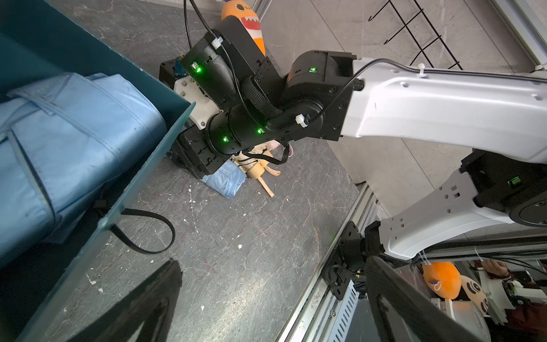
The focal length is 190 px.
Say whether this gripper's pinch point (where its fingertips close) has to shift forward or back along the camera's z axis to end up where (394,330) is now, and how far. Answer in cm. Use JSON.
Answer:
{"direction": "back", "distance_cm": 1.7}

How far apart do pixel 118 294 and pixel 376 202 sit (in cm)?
75.7

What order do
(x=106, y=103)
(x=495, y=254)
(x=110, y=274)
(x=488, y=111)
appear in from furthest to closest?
1. (x=495, y=254)
2. (x=110, y=274)
3. (x=488, y=111)
4. (x=106, y=103)

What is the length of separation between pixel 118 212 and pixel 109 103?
0.073 meters

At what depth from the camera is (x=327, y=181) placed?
58.9cm

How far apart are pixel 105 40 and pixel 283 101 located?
0.395 metres

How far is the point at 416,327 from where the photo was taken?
0.208ft

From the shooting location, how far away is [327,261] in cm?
45.9

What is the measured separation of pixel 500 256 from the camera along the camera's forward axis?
21.10 inches

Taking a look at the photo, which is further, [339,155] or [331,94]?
[339,155]

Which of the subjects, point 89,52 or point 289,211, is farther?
point 289,211

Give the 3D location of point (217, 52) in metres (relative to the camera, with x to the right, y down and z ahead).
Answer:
(-0.051, -0.096, 0.177)

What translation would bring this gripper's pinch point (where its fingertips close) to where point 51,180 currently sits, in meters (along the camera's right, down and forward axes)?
(-0.122, -0.041, 0.010)

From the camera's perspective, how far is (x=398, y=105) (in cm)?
17.2

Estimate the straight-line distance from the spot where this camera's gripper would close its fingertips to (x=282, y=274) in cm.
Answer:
32.4

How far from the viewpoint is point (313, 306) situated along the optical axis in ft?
1.284

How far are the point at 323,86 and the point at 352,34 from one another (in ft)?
1.848

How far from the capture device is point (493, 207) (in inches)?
8.76

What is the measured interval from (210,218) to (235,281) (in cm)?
10.8

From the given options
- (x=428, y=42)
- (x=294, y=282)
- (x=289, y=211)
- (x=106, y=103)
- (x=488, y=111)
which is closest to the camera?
(x=106, y=103)

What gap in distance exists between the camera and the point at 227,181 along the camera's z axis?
1.150 ft

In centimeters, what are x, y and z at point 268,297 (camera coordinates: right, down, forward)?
(-0.7, 22.6, 34.6)

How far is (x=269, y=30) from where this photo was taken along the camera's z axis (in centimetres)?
73.8

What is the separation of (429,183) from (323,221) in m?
0.386

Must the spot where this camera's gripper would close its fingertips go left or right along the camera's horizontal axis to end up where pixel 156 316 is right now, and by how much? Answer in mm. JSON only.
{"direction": "left", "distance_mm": 49}

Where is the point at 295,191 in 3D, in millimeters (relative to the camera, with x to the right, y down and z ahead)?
(58, 68, 490)
